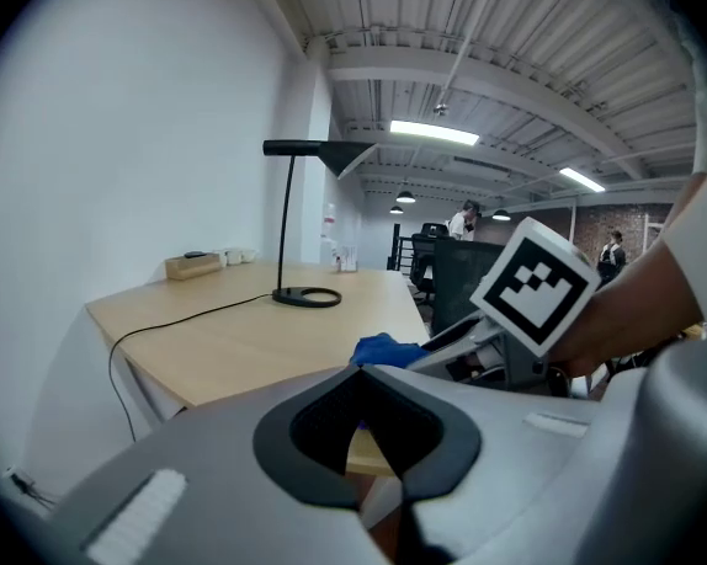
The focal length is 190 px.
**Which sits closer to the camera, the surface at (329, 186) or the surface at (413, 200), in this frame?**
surface at (329, 186)

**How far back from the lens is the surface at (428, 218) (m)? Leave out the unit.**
4.58

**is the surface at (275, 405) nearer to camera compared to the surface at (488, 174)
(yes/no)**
Yes.

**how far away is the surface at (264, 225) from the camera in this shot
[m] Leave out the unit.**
1.32

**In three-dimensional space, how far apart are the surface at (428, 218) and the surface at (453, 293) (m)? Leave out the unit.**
4.56

